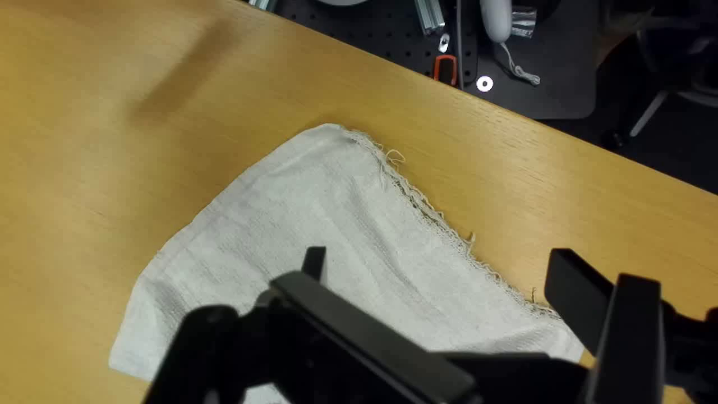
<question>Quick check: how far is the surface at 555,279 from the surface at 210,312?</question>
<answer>approximately 12.3cm</answer>
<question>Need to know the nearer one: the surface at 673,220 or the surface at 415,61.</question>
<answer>the surface at 673,220</answer>
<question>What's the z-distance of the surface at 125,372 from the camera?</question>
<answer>approximately 48.1cm</answer>
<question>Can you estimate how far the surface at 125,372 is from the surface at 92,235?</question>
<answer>approximately 16.5cm</answer>
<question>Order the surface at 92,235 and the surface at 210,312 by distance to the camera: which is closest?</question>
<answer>the surface at 210,312</answer>
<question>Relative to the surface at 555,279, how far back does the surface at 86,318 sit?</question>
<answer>approximately 32.9cm</answer>
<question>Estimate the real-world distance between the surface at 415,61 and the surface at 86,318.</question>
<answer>approximately 50.6cm</answer>
